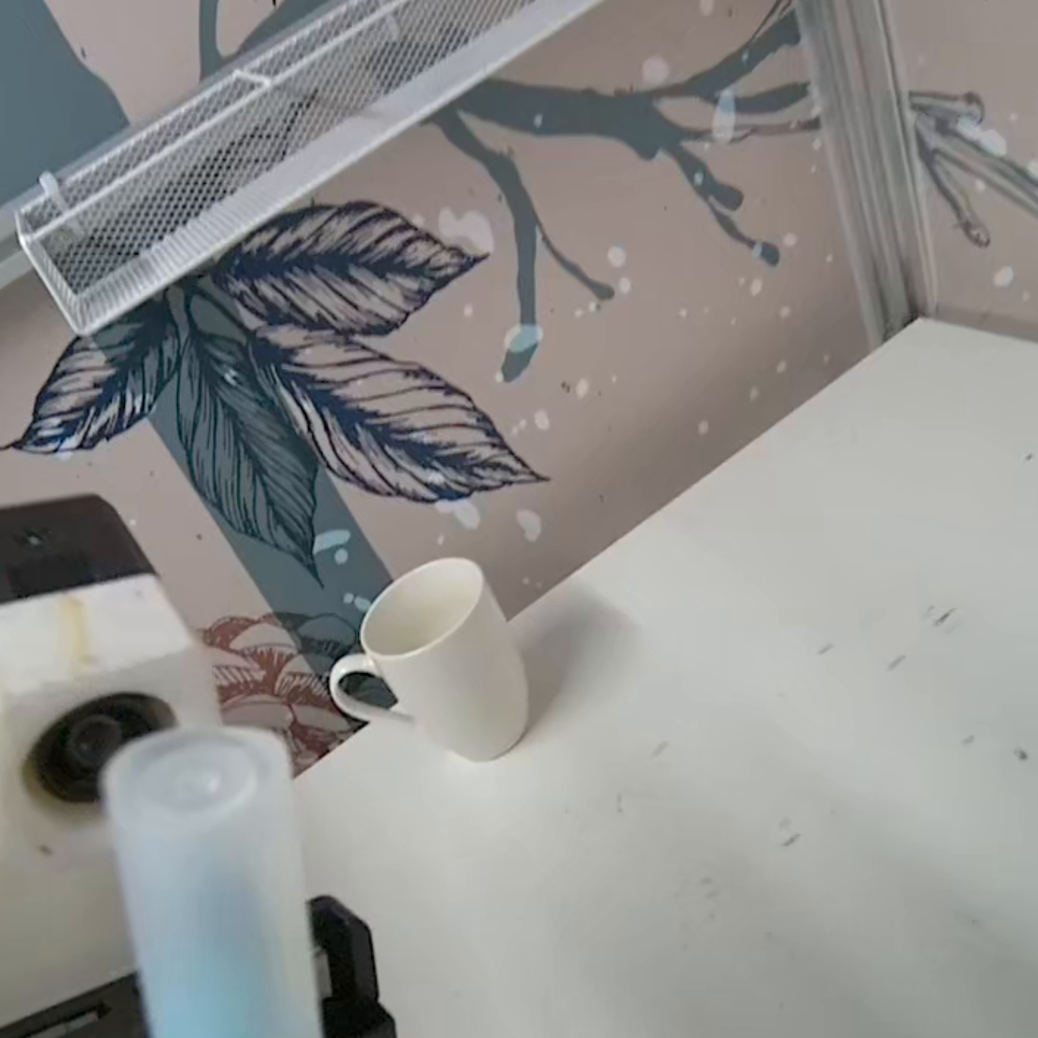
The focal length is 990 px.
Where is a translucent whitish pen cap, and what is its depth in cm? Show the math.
Position in the image: (198, 786)
Opposite edges: (138, 966), (308, 937)
Apparent span = sqrt((308 - 138)**2 + (966 - 937)**2) = 172 px
True span ~ 1.4 cm
Distance = focal length * true span / apparent span = 990 * 1.4 / 172 = 8.1 cm
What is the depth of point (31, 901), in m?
0.16
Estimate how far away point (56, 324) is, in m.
0.60
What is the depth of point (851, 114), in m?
0.72
